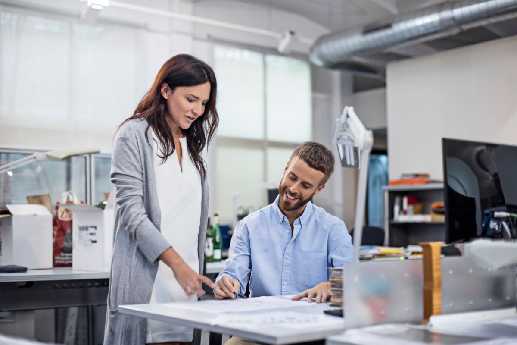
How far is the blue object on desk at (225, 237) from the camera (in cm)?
611.3
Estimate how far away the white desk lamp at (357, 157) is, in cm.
137.3
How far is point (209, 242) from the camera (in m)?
3.63
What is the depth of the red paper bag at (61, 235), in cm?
319.9
